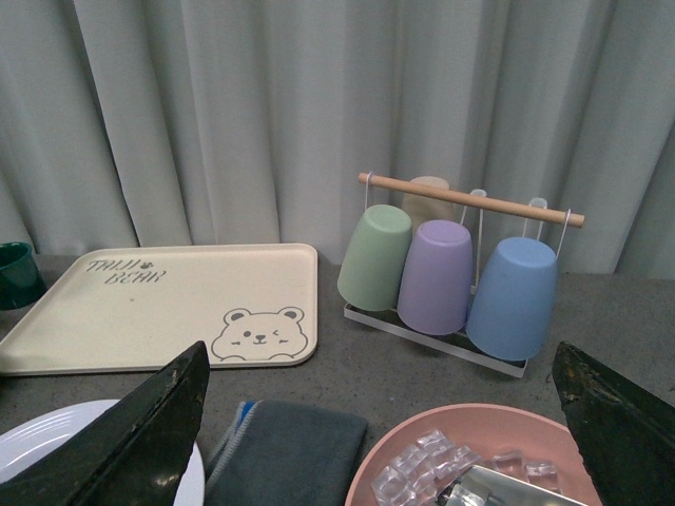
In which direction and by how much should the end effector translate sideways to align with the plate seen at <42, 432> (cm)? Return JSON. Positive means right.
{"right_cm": -27.7}
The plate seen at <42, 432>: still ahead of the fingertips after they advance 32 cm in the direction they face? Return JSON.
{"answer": false}
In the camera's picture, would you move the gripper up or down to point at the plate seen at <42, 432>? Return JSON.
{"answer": "down"}
